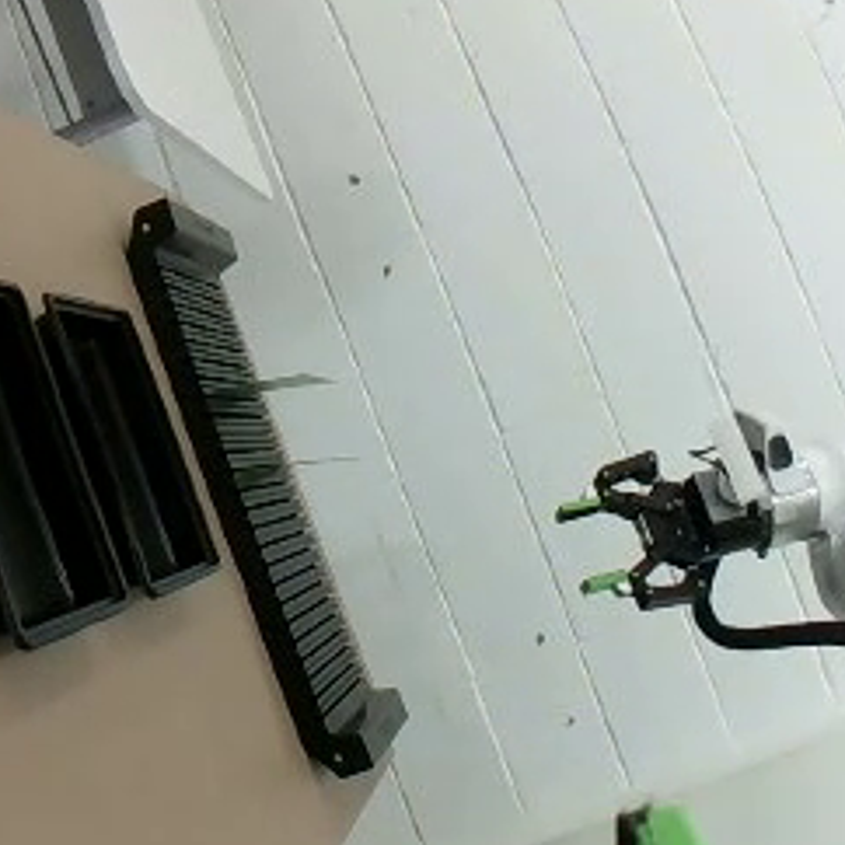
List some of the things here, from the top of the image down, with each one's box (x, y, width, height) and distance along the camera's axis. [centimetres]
black slotted rack: [126, 199, 279, 576], 102.6 cm
black plastic tray: [38, 293, 182, 304], 79.9 cm

